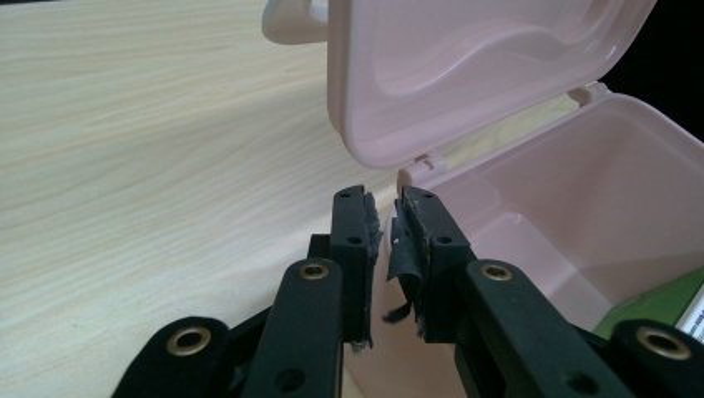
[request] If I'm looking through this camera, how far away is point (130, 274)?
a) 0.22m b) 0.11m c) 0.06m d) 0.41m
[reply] a)
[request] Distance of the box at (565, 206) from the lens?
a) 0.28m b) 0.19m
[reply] a)
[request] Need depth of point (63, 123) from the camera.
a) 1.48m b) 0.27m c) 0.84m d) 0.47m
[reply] b)
